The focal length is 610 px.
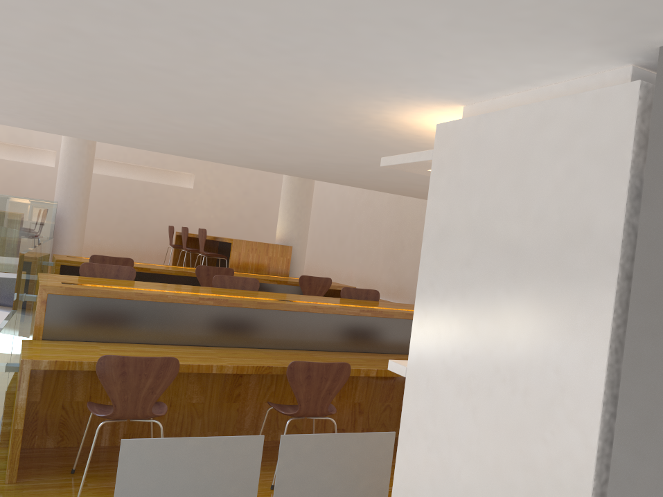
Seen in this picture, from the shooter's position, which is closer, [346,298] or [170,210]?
[346,298]

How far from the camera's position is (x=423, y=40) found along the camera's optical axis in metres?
0.66

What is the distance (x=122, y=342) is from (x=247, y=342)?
2.57 feet

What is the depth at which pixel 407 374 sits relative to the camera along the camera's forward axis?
0.92 meters

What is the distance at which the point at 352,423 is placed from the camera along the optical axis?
438 centimetres

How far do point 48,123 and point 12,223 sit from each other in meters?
5.20

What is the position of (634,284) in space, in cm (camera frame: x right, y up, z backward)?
(29, -3, -59)

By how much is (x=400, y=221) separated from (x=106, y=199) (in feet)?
15.9

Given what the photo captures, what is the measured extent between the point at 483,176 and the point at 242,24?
1.19 ft

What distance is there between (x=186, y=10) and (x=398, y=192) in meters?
1.63

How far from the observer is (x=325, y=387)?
3422 millimetres

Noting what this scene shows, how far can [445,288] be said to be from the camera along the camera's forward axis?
86cm

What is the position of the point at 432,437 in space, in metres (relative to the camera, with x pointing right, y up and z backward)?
(0.14, -0.26, -0.85)

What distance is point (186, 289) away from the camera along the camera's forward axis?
4.25 m

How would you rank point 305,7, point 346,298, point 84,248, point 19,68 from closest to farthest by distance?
1. point 305,7
2. point 19,68
3. point 346,298
4. point 84,248

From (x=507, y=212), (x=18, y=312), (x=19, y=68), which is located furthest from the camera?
(x=18, y=312)

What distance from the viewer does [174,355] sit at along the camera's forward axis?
11.5ft

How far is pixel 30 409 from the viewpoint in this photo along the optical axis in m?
3.46

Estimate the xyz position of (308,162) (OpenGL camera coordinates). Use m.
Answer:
(-0.06, 0.24, -1.71)

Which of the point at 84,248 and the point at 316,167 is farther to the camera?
the point at 84,248

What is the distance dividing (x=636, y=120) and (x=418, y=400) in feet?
1.56

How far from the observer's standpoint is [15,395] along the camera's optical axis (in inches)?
125

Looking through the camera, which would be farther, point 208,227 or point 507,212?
point 208,227
